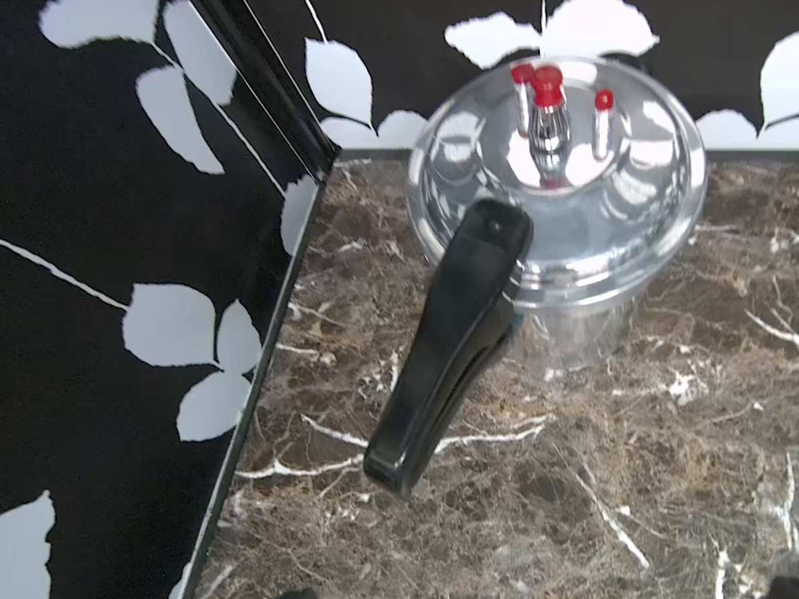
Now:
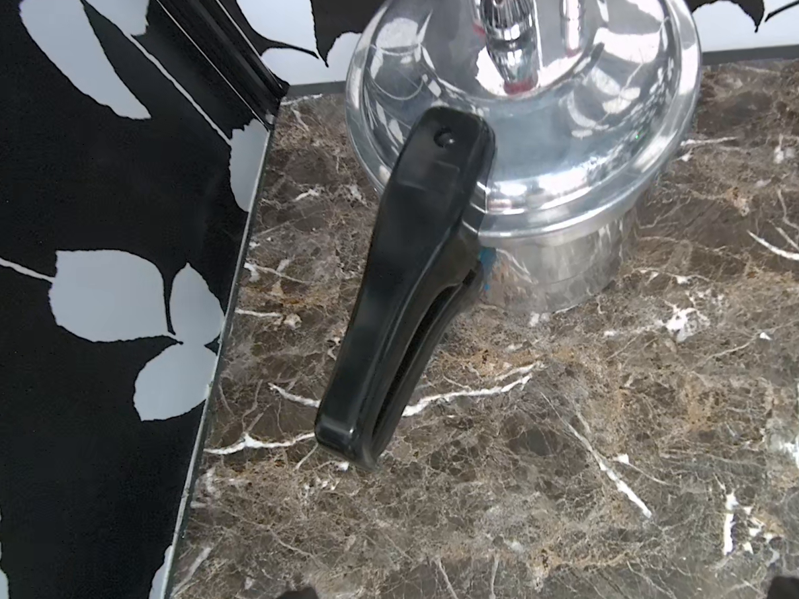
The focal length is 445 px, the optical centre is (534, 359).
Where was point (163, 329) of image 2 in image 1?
[209, 358]
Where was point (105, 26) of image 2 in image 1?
[199, 97]
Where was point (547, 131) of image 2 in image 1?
[578, 223]
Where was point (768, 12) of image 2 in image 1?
[768, 122]
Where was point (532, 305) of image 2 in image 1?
[548, 361]
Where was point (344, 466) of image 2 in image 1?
[365, 498]
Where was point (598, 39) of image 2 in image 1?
[623, 148]
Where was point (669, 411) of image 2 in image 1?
[669, 469]
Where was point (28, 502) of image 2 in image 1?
[78, 508]
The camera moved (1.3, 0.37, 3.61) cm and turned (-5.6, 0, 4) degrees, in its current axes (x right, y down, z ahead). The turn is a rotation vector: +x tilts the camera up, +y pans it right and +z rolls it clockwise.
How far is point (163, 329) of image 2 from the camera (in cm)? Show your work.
In image 1: (209, 358)
Lens distortion: small
With the camera's turn undone = (209, 358) rotated by (5.6, 0, -4) degrees = (207, 337)
Disparity in x = 207 - 163 = 44 px
Pixels from centre = 207 - 534 = -327 px
Depth = (focal length * move right - pixels from centre * move ahead) / disparity = (445 * 1.3 - (-327) * 3.61) / 44 = (578.5 - (-1180.47)) / 44 = 1758.97 / 44 = 40.0 cm
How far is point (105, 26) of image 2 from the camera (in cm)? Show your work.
In image 1: (199, 97)
Lens distortion: small, but non-square pixels can throw off triangulation
Depth ≈ 34.5 cm
